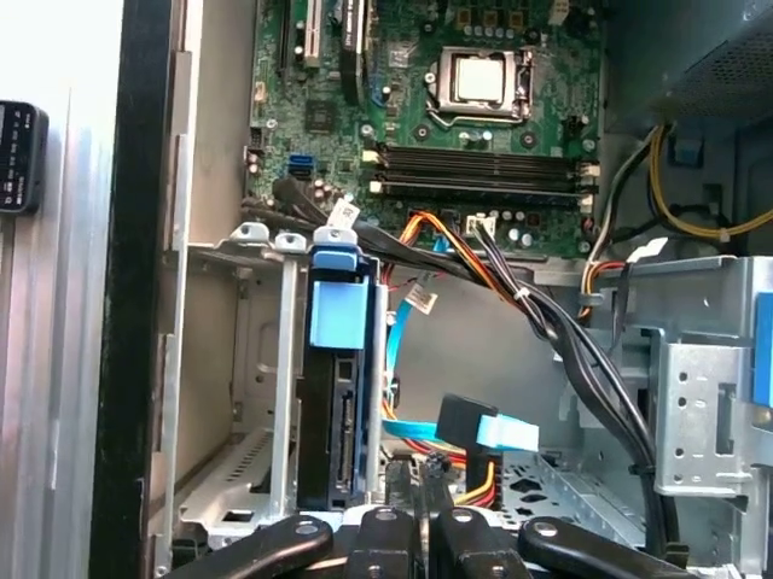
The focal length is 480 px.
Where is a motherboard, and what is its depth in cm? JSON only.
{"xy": [452, 109], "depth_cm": 33.1}
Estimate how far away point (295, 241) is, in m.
0.191
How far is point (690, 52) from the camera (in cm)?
25.1
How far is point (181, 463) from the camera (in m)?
0.234
